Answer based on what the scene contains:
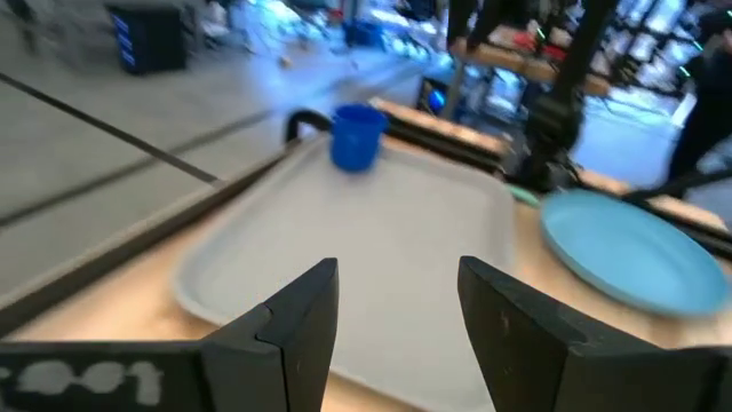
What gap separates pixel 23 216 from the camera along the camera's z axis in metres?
1.59

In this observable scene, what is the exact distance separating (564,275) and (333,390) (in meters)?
0.36

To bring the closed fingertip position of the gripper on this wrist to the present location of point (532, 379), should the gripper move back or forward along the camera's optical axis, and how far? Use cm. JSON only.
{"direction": "back", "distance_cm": 4.1}

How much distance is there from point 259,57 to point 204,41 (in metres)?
0.56

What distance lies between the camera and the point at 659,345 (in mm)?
431

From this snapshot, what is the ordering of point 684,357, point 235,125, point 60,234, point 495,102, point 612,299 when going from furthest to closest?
point 495,102 → point 235,125 → point 60,234 → point 612,299 → point 684,357

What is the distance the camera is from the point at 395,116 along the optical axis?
0.85m

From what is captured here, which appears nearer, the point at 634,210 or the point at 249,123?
the point at 634,210

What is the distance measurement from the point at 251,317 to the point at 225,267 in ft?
1.23

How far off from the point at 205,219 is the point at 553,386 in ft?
1.55

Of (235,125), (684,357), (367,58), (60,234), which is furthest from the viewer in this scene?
(367,58)

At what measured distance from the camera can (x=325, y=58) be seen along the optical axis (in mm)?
4414

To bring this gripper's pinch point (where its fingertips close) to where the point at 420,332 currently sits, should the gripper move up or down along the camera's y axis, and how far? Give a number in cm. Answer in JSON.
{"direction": "down", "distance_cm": 10.9}

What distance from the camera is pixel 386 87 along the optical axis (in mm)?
3918

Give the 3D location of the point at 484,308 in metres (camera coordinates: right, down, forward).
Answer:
(0.027, 0.023, 0.087)

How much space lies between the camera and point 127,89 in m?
2.83

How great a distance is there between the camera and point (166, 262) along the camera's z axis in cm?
40.5

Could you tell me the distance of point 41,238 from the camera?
1511 millimetres

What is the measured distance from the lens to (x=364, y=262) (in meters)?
0.46

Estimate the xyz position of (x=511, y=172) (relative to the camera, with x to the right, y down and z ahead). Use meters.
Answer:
(0.272, -0.071, 0.701)

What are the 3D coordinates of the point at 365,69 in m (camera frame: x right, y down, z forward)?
(-0.036, -1.647, 4.336)

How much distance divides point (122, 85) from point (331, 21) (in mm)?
3031

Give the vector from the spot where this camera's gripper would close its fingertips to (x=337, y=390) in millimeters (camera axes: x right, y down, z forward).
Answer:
(-37, 138, 211)

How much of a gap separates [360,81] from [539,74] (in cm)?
250.8

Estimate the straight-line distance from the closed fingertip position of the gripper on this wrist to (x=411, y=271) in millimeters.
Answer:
357

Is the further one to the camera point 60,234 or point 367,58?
point 367,58

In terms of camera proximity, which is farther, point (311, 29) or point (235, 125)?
point (311, 29)
